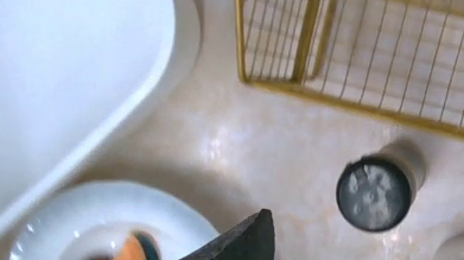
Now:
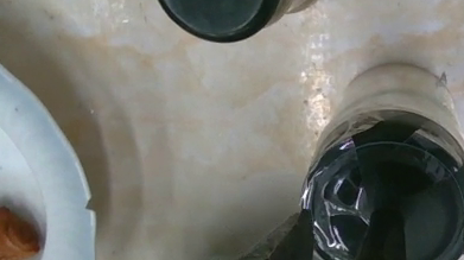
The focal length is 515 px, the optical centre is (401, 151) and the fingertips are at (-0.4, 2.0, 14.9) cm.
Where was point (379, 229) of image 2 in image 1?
out of view
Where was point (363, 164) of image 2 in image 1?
out of view
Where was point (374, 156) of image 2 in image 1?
out of view
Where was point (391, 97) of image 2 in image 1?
out of view
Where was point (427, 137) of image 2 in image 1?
out of view
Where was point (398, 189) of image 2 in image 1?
out of view
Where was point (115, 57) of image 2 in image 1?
[279, 222]
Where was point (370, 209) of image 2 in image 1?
out of view
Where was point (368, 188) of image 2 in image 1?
out of view
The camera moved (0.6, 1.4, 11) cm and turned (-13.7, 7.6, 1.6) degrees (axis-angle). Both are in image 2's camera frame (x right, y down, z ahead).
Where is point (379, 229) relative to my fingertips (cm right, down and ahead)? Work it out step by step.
Match in image 1: out of view, so can't triangulate
Estimated depth ≈ 15.7 cm
Right of the camera = (x − centre x) × depth ÷ focal length = (379 − 401) × 15.7 ÷ 515 = -0.7 cm
Down from the camera = (y − centre y) × depth ÷ focal length = (229 − 151) × 15.7 ÷ 515 = 2.4 cm
Offset = (right, down, depth) − fingertips = (-0.7, 2.4, 15.7) − (-0.4, 2.0, 14.9) = (-0.3, 0.4, 0.8) cm
Between the fingers? yes
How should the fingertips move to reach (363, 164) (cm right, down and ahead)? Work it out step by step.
Match in image 1: out of view, so can't triangulate
Estimated depth ≈ 17.0 cm
Right of the camera = (x − centre x) × depth ÷ focal length = (363 − 401) × 17.0 ÷ 515 = -1.3 cm
Down from the camera = (y − centre y) × depth ÷ focal length = (164 − 151) × 17.0 ÷ 515 = 0.4 cm
Offset = (right, down, depth) − fingertips = (-1.3, 0.4, 17.0) − (-0.4, 2.0, 14.9) = (-0.9, -1.6, 2.1) cm
Between the fingers? no
